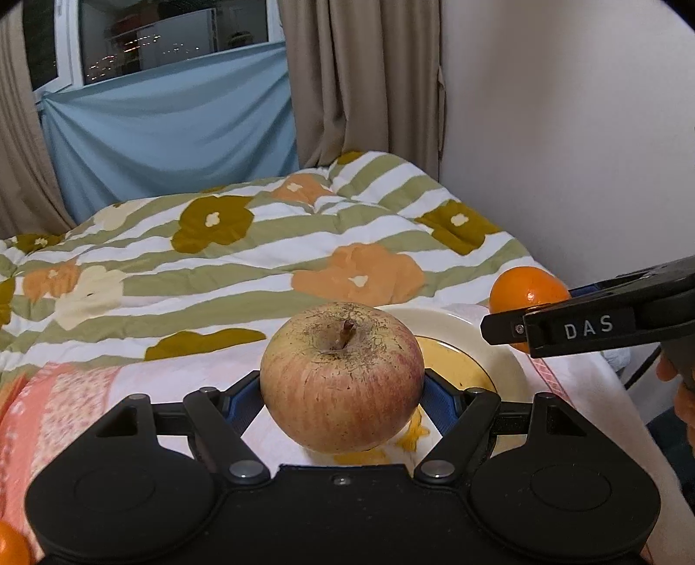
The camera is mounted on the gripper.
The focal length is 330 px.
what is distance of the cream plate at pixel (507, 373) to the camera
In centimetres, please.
25.8
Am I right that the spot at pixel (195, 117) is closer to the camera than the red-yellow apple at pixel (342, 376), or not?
nope
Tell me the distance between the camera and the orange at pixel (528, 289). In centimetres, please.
17.0
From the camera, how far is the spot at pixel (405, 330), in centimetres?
13.5
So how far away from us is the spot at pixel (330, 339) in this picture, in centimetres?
12.9
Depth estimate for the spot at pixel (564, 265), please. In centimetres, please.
81.4
